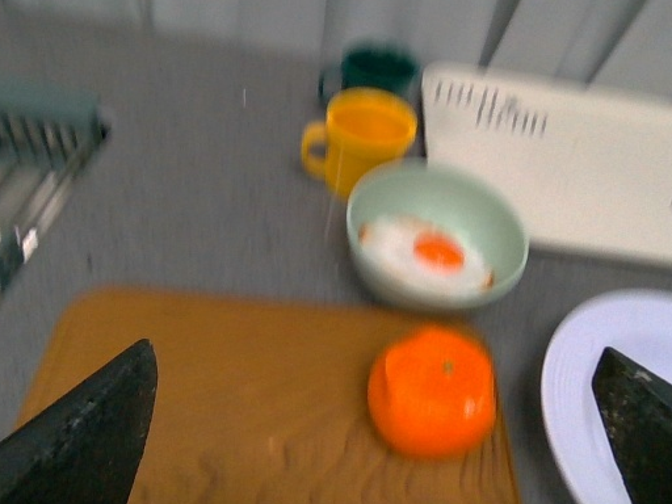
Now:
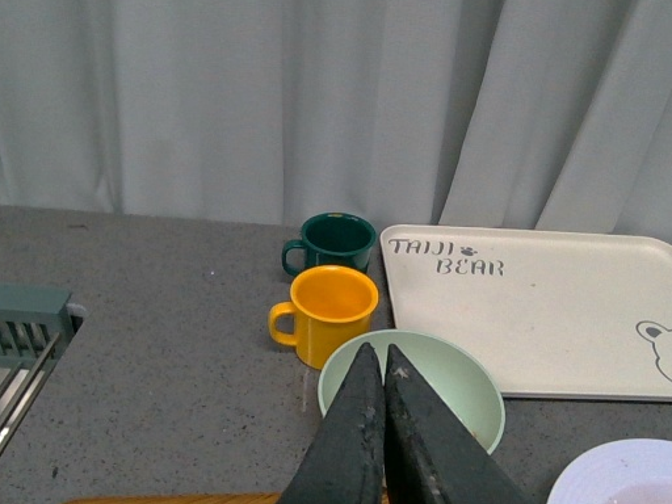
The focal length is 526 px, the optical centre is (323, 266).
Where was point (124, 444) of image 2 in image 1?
[153, 243]
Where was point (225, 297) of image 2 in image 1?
[256, 118]
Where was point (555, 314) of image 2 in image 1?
[593, 173]
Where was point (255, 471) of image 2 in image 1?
[277, 280]
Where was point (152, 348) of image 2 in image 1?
[182, 160]
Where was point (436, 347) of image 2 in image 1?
[468, 183]
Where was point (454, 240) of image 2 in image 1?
[500, 87]
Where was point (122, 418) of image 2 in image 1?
[152, 220]
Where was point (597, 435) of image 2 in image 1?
[611, 288]
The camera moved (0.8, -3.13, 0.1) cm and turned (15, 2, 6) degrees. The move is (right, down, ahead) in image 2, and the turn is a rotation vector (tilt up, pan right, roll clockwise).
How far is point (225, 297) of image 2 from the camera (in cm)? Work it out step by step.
In image 1: (256, 118)
Lens distortion: small
Corrected for the turn = (256, 118) rotated by (-15, -2, -6) degrees = (232, 267)
Disparity in y = 267 - 297 = -30 px
Pixels from centre = 267 - 266 = 1 px
Depth = (focal length * move down - pixels from centre * move ahead) / disparity = (526 * (-3.13) - 1 * 0.1) / (-30) = (-1646.38 - 0.1) / (-30) = -1646.48 / (-30) = 54.9 cm
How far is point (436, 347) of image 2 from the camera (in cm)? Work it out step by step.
In image 1: (468, 183)
Lens distortion: small
Corrected for the turn = (468, 183) rotated by (-15, -2, -6) degrees = (445, 308)
Disparity in y = 308 - 347 = -39 px
Pixels from centre = 308 - 266 = 42 px
Depth = (focal length * move down - pixels from centre * move ahead) / disparity = (526 * (-3.13) - 42 * 0.1) / (-39) = (-1646.38 - 4.2) / (-39) = -1650.58 / (-39) = 42.3 cm
